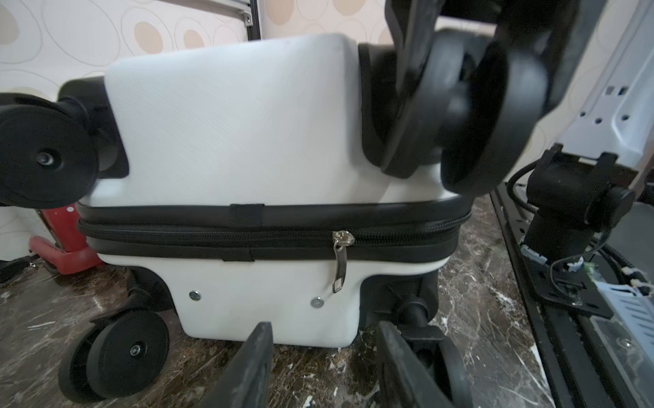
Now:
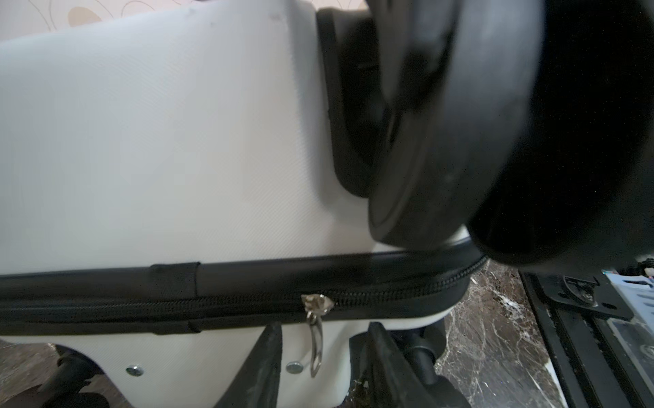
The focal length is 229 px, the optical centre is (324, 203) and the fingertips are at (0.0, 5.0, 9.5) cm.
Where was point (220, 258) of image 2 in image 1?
[277, 202]
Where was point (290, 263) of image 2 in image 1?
[324, 207]
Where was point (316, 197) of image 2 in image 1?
[348, 162]
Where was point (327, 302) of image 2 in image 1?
[350, 237]
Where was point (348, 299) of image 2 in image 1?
[365, 237]
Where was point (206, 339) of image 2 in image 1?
[256, 270]
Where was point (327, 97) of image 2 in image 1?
[362, 98]
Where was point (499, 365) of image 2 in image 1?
[490, 344]
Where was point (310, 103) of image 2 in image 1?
[351, 102]
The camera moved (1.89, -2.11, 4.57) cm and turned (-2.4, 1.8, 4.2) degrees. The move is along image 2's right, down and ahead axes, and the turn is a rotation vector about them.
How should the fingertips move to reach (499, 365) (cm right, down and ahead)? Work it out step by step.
Match in image 1: (490, 344)
Lens distortion: small
Corrected for the turn = (490, 344) rotated by (2.4, -1.8, -4.2) degrees = (485, 317)
Parallax in y = 317 − 365 = -48 px
Pixels from centre = 317 − 203 = 114 px
Depth = (focal length × move down − pixels from centre × move ahead) ÷ parallax = (229 × (-2.11) − 114 × 4.57) ÷ (-48) = (-483.19 − 520.98) ÷ (-48) = -1004.17 ÷ (-48) = 20.9 cm
Right of the camera ≈ 16.0 cm
Down from the camera ≈ 13.9 cm
Offset = (right, down, depth) − fingertips = (16.0, 13.9, 20.9) − (0.0, 5.0, 9.5) = (16.0, 8.9, 11.4) cm
Between the fingers? no
